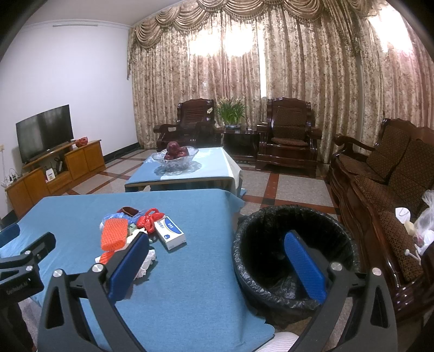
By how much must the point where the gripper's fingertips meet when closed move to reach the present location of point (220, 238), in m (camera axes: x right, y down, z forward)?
(0.006, 0.111, 0.314)

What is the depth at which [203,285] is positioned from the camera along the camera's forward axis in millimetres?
310

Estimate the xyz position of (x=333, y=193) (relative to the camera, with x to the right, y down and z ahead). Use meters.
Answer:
(1.247, 0.100, 1.487)

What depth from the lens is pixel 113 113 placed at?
3.064 m

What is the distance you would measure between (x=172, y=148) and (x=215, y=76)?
244.3cm

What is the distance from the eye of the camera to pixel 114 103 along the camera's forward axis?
303.1cm

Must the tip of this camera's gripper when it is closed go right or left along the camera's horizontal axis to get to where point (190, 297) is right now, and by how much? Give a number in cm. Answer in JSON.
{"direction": "left", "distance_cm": 5.7}

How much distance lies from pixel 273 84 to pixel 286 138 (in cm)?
101.5

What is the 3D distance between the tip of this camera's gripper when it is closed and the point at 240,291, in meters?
0.258

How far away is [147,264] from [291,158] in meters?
2.020

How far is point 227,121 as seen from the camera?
2.319m

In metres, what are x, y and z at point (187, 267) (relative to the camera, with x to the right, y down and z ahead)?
(-0.071, 0.197, 0.358)

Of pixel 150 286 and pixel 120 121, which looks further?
pixel 120 121

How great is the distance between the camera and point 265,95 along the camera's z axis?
8.024ft

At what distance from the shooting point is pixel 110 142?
3.170m

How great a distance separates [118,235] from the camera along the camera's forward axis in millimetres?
317

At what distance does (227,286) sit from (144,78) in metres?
4.314

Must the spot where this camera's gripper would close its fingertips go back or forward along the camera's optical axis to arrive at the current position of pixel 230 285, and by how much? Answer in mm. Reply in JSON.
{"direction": "forward", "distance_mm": 180}

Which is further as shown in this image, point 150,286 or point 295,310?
point 150,286

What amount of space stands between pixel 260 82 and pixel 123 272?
2992mm

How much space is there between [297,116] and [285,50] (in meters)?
1.222

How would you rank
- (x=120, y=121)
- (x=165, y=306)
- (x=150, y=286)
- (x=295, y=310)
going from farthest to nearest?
(x=120, y=121) > (x=150, y=286) > (x=165, y=306) > (x=295, y=310)

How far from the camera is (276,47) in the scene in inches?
77.32

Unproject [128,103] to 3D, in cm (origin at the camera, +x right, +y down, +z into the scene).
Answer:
(-224.5, -204.1, 343.0)

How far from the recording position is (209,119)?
9.157 ft

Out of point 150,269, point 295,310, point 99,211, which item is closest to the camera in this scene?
point 295,310

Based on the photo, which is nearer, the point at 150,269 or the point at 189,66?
the point at 150,269
